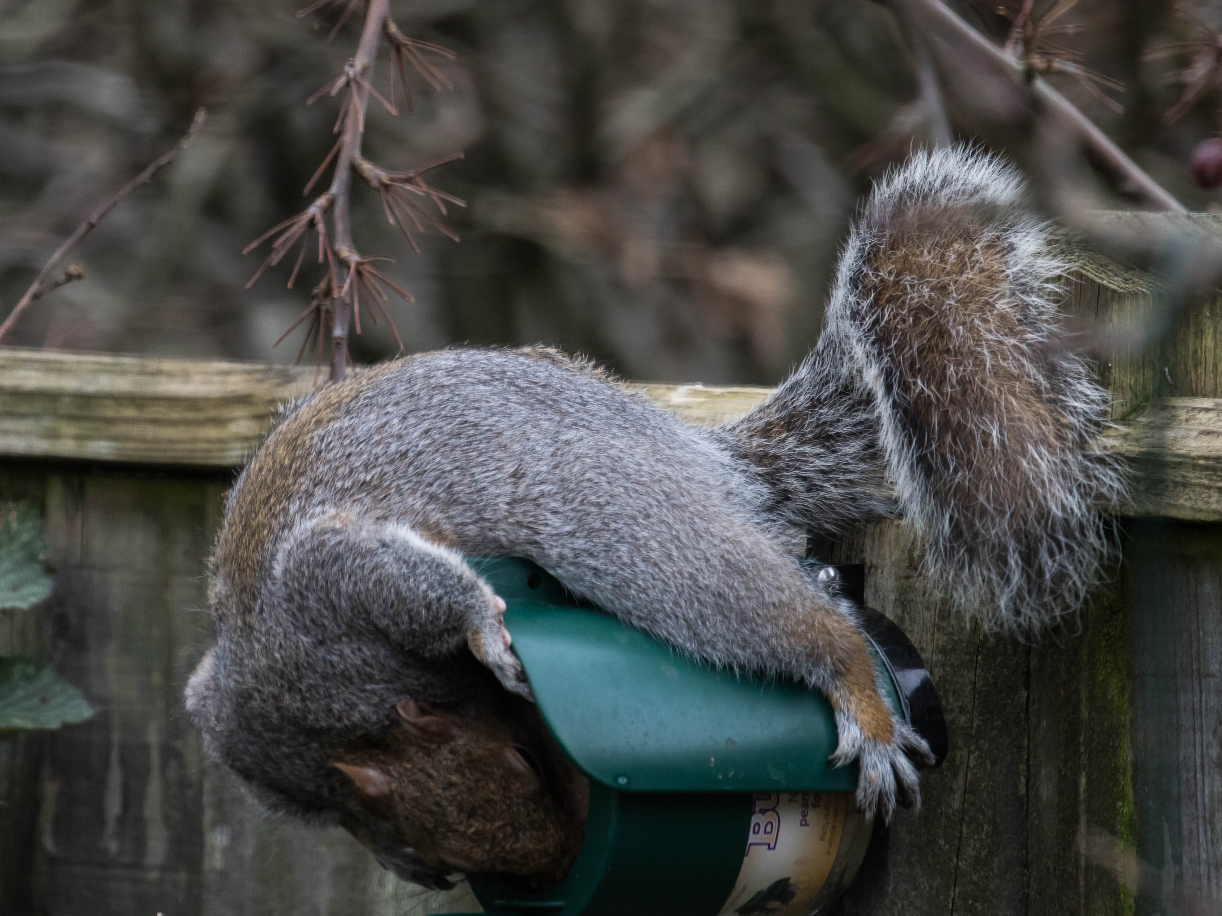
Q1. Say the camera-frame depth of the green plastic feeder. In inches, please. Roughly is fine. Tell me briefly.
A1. Around 38 inches.

